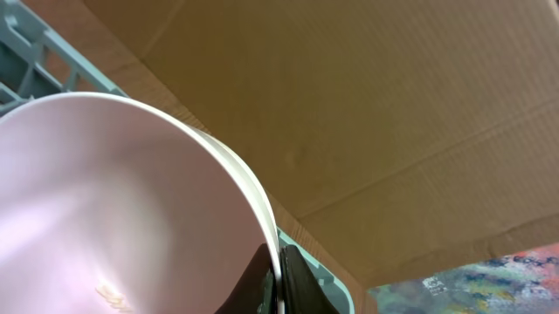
The distance from the camera to the pinkish bowl @ (104, 209) comes out to 0.150 m.
From the lens, the point at (163, 254) is about 0.151 m away.
Measured in 3D, the distance from the pinkish bowl @ (104, 209) to the point at (113, 53) is 0.370 m.
Relative to the camera, the point at (113, 53) sits at a depth of 0.429 m.
Relative to the camera, the point at (451, 295) sits at a depth of 0.539 m.
